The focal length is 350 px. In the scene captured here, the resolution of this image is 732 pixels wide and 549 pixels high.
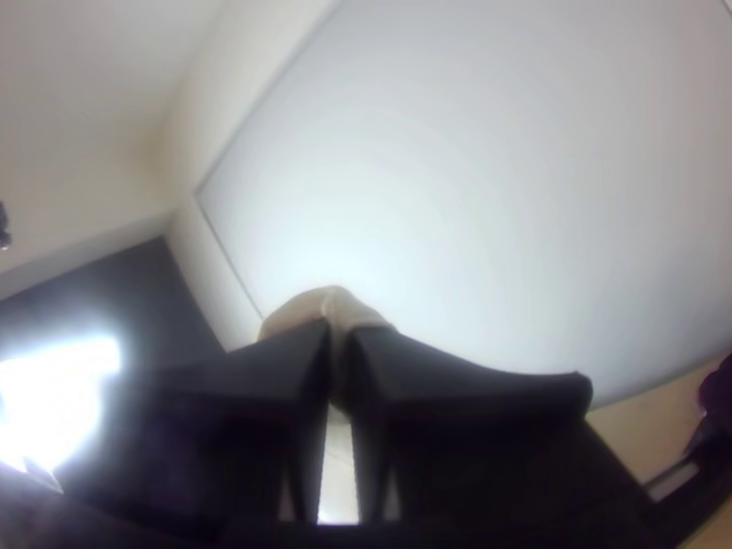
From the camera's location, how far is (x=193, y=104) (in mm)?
1170

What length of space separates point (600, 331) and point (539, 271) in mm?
230

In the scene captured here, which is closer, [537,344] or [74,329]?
[537,344]

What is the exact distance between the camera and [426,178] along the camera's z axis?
0.813 m

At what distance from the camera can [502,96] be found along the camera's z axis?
63.1 cm

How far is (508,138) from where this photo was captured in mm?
666

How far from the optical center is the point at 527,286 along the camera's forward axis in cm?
77.8

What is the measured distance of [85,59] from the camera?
2.301ft

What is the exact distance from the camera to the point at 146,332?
60.72 inches

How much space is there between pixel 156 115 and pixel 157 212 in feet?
1.560

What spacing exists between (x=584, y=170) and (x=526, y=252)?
0.234 metres

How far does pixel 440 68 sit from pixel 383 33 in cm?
17.5

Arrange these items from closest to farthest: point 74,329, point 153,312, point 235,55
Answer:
1. point 235,55
2. point 74,329
3. point 153,312

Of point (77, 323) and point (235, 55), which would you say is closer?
point (235, 55)

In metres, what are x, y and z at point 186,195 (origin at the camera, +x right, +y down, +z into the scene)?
(-0.829, -0.350, 1.434)

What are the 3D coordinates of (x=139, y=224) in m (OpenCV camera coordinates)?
(-1.097, -0.218, 1.430)

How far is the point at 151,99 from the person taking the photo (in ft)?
3.656
